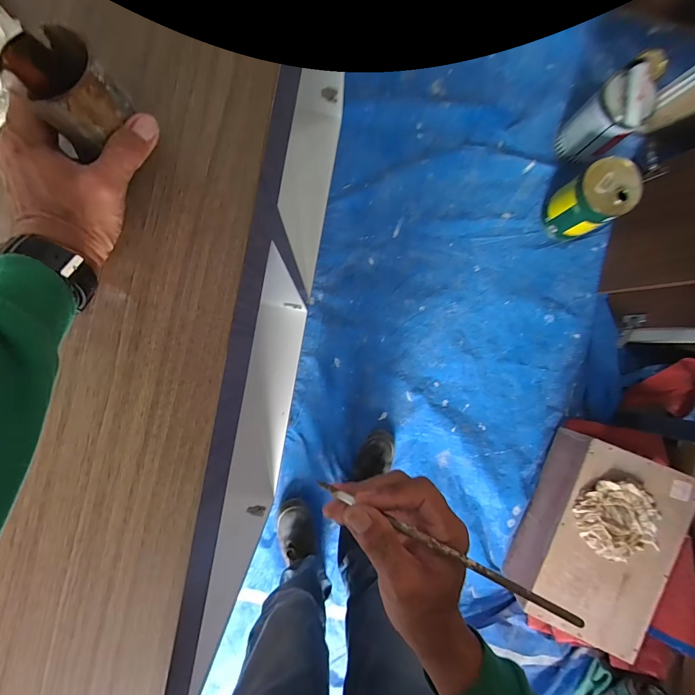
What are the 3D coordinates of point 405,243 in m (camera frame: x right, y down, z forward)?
(0.185, -0.329, 1.102)

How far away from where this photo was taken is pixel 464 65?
3.722 ft

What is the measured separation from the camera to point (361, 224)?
1091 mm

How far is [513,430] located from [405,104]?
3.544ft

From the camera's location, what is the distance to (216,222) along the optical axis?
0.316m

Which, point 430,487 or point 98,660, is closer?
point 430,487

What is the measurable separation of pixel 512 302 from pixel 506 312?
4.3 cm

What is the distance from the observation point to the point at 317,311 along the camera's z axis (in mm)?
1078

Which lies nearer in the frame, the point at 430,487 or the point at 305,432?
the point at 430,487

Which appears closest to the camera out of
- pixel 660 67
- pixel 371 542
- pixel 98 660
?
pixel 371 542

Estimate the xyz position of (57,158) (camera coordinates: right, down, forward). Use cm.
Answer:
(-20.6, -13.4, 24.6)

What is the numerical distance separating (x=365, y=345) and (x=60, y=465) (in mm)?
845

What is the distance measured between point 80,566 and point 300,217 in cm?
94.4

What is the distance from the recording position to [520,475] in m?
1.079

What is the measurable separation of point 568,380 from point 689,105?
0.873 meters

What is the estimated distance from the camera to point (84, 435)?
0.305 meters

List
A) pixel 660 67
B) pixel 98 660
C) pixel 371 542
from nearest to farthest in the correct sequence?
pixel 371 542
pixel 98 660
pixel 660 67

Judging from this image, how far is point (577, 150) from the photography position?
3.488 ft

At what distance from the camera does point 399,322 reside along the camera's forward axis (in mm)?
1086

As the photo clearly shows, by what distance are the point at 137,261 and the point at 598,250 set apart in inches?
50.96

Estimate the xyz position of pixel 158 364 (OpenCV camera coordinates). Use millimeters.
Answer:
(-169, 15, 310)

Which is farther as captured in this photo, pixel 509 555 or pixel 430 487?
pixel 509 555

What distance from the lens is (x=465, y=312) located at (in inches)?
43.31
